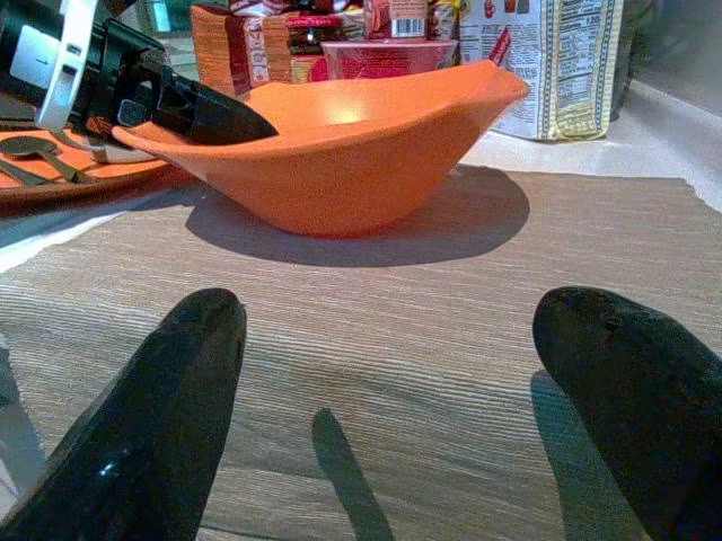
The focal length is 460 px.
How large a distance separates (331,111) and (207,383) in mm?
260

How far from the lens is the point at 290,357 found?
14.6cm

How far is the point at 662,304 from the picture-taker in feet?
0.541

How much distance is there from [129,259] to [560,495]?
0.620 ft

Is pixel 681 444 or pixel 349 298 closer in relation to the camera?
pixel 681 444

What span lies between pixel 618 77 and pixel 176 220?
17.25 inches

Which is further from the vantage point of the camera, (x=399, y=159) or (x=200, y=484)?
(x=399, y=159)

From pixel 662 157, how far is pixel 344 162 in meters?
0.330

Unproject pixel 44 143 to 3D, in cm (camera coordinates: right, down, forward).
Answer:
(-26.1, -10.3, 38.6)

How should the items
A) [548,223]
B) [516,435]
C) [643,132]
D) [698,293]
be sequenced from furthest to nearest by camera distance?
[643,132] → [548,223] → [698,293] → [516,435]

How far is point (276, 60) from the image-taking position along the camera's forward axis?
1.808ft

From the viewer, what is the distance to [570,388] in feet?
0.302

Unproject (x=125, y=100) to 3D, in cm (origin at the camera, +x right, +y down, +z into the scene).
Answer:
(-11.2, -8.0, 22.3)

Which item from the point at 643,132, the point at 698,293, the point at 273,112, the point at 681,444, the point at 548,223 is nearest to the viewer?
the point at 681,444

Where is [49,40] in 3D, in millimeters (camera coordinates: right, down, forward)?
(-138, -102, 208)

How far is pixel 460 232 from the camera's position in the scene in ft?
0.741

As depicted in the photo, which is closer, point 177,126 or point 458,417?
point 458,417

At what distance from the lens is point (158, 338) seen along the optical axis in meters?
0.076

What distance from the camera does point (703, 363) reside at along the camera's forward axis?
65mm

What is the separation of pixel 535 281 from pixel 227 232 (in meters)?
0.145

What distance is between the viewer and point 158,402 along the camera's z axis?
0.062m

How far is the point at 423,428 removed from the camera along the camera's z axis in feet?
0.452

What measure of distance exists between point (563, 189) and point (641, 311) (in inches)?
9.03
